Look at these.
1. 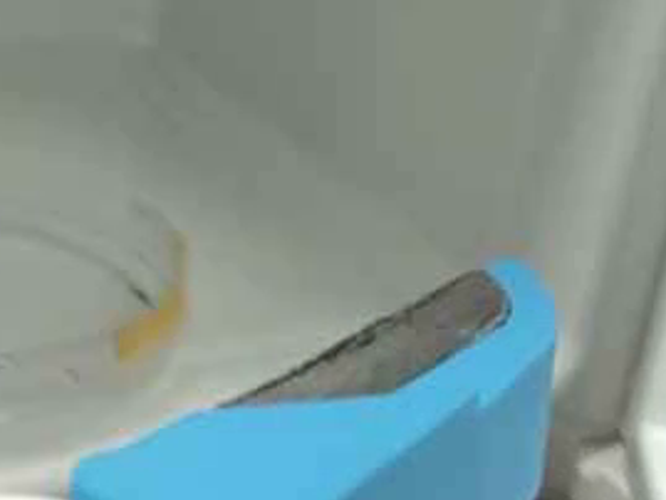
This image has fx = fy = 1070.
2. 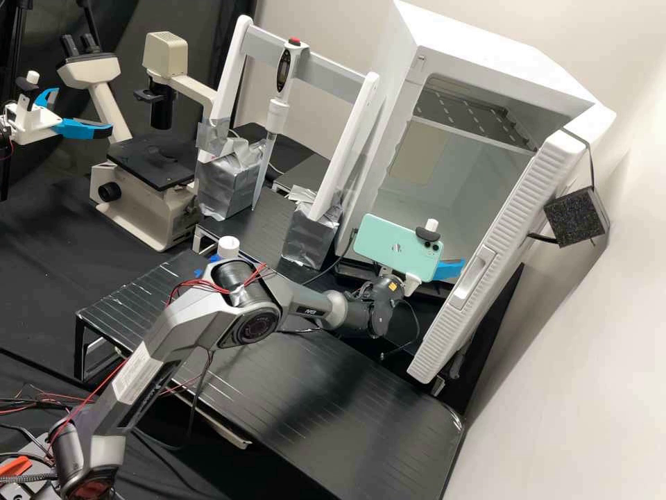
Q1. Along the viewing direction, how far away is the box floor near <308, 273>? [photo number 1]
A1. 28.4 centimetres.

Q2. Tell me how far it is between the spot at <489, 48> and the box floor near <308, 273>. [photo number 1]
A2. 7.5 centimetres.

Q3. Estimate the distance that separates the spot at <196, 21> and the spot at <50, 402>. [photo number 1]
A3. 24.5 centimetres.

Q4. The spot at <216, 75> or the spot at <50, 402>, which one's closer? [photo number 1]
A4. The spot at <50, 402>.

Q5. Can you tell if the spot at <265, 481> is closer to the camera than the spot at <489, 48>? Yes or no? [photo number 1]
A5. Yes.

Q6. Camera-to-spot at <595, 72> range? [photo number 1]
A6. 23.6 centimetres.

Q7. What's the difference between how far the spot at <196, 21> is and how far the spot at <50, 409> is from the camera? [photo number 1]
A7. 21.4 centimetres.

